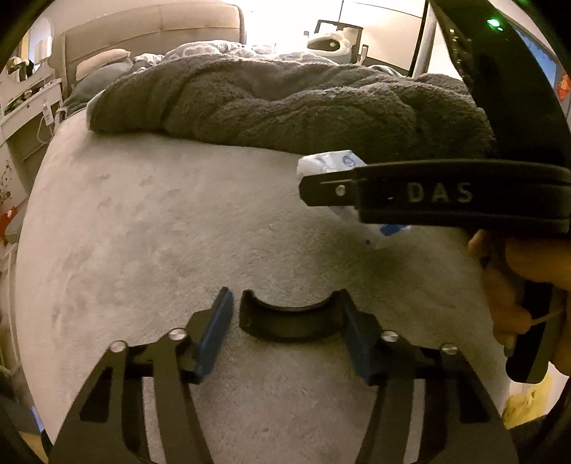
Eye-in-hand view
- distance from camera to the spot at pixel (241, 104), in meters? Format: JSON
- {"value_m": 0.217}
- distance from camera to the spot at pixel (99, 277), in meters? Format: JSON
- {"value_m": 0.110}
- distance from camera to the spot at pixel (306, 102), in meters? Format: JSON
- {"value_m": 0.204}
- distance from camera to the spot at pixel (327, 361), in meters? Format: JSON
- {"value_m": 0.098}
